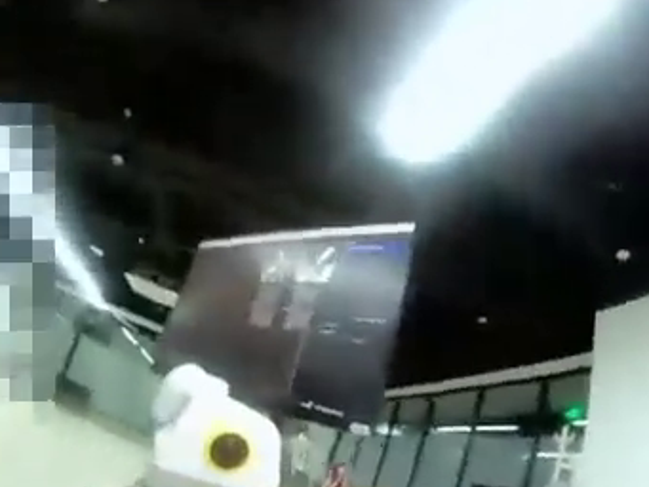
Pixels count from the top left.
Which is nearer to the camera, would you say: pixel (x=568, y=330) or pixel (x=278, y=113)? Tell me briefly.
That's pixel (x=278, y=113).

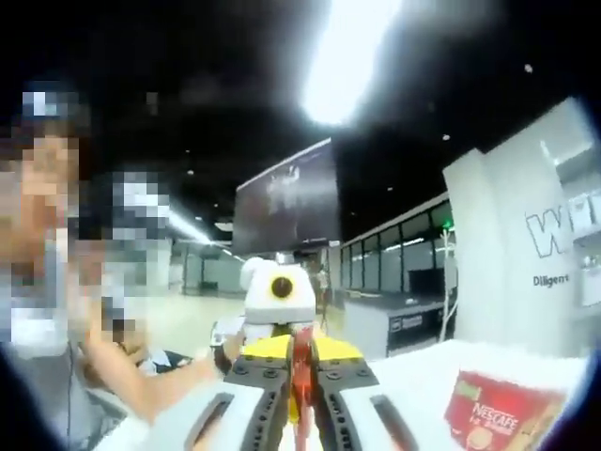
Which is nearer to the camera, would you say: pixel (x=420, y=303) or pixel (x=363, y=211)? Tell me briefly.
That's pixel (x=420, y=303).

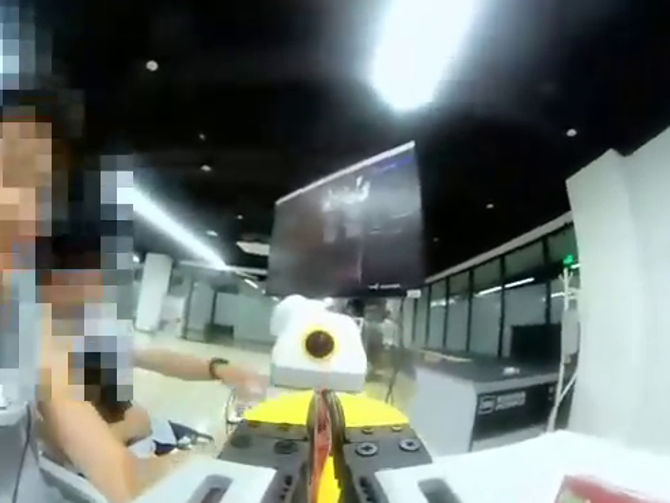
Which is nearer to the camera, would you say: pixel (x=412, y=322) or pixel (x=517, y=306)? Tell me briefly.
That's pixel (x=517, y=306).

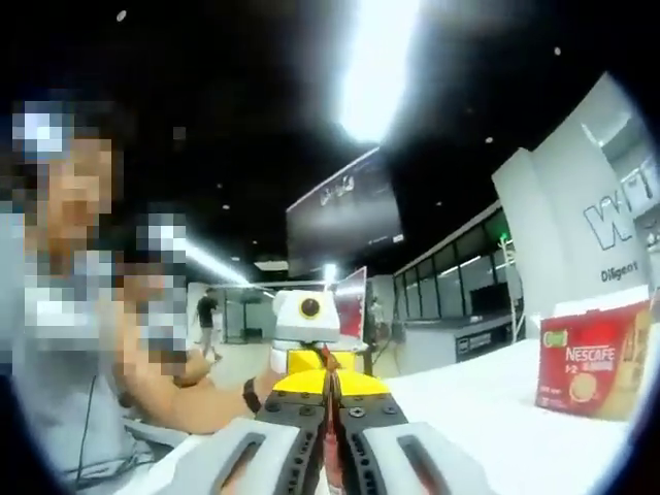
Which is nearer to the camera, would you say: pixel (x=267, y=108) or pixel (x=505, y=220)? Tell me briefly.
That's pixel (x=267, y=108).

